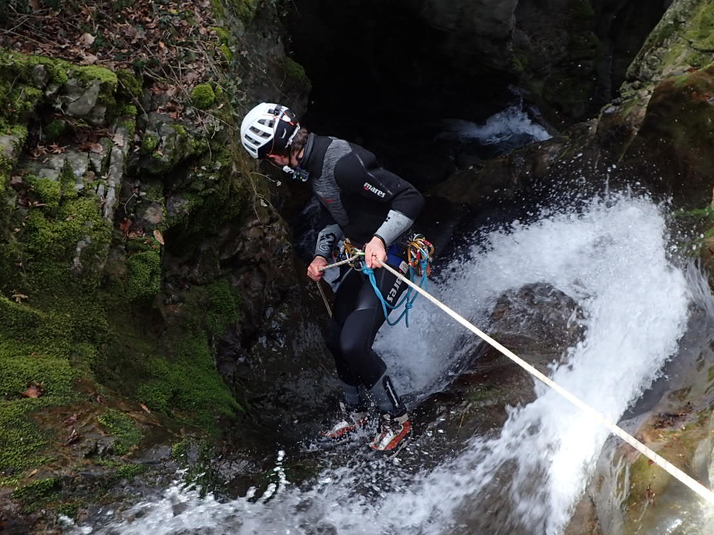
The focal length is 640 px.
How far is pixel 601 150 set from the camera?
959cm

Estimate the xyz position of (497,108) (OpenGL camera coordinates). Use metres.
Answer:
(3.75, 4.16, -16.95)

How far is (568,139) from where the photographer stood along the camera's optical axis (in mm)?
10733

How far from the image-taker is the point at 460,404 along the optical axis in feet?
21.7

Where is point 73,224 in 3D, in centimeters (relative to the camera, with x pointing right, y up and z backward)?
(-229, 33, -534)

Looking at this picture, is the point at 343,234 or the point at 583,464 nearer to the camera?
the point at 583,464

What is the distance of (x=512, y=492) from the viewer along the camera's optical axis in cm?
515

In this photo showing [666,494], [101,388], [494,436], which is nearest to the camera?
[666,494]

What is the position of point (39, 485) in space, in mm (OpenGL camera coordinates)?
(-1875, -1303, -3817)

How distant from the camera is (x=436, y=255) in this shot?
10.6m

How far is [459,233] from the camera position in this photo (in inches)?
419

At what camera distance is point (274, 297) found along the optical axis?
7.97m

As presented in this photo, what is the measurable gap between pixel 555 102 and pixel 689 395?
13545 millimetres

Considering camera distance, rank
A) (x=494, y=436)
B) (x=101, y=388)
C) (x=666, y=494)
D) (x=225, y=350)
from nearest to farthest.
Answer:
(x=666, y=494) → (x=101, y=388) → (x=494, y=436) → (x=225, y=350)

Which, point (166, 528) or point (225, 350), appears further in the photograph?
point (225, 350)

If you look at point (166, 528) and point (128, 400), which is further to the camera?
point (128, 400)

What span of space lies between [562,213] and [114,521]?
745 cm

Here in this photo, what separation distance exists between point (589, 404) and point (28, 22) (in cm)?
673

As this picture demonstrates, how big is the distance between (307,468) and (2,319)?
2.63 m

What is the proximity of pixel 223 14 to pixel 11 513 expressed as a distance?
706cm

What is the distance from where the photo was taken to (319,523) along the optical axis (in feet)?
15.9

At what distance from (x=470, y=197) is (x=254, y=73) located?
4176mm

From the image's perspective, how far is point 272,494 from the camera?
489cm
